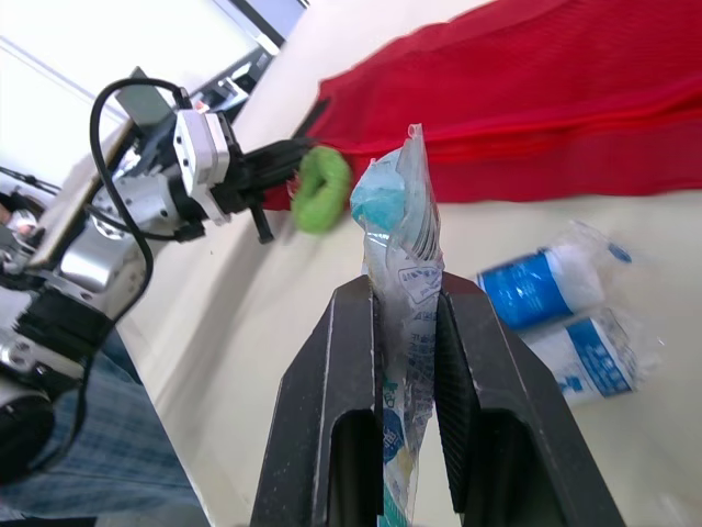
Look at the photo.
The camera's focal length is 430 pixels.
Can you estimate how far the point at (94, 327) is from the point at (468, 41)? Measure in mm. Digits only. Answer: 346
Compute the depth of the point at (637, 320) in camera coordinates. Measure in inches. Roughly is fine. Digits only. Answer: 6
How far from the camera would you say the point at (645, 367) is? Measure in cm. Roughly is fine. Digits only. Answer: 15
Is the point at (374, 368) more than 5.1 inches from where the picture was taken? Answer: no
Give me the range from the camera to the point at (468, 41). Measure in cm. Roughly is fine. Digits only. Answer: 30
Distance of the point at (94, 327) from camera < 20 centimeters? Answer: no
